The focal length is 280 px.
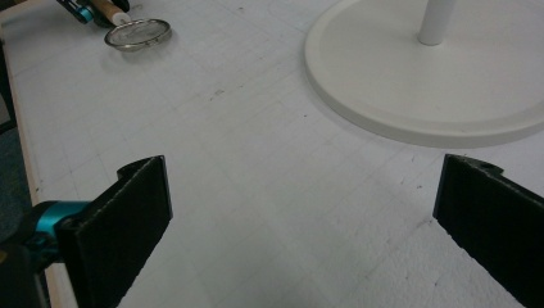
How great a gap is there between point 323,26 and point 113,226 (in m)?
0.260

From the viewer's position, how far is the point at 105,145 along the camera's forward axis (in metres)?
0.232

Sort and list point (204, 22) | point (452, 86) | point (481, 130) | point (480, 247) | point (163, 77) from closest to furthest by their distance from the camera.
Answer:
point (480, 247), point (481, 130), point (452, 86), point (163, 77), point (204, 22)

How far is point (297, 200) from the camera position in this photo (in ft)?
0.576

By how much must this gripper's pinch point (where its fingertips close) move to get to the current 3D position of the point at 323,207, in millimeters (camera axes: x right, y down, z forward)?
(23, 26, 58)

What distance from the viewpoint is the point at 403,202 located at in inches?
6.48

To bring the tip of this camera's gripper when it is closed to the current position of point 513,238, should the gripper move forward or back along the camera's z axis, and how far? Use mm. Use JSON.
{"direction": "back", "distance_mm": 46}

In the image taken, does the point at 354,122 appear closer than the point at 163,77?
Yes

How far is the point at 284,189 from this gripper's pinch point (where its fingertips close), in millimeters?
72

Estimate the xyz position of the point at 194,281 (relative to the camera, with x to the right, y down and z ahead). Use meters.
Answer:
(-0.043, 0.072, 0.156)

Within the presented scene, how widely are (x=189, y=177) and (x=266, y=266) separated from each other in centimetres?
8.4

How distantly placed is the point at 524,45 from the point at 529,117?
77 mm

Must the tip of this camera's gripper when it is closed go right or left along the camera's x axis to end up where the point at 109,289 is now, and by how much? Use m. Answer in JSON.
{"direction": "left", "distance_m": 0.045}

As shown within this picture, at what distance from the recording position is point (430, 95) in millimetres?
195

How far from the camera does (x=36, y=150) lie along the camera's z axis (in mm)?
241

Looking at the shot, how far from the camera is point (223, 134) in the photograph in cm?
21.8

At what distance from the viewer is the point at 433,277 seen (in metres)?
0.139

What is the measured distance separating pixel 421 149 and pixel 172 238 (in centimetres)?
17.0

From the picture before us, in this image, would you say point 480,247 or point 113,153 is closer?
point 480,247

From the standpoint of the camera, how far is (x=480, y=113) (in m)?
0.180

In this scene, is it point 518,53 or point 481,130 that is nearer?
point 481,130

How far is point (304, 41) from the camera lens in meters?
0.275

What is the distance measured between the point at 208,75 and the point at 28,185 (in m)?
0.173

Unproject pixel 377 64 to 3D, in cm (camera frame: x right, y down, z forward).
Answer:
(8.5, -7.1, 22.3)

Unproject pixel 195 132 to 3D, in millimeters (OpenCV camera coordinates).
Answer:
(-61, -17, 224)

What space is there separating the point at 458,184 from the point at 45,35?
495mm

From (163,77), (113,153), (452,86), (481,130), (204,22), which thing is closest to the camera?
(481,130)
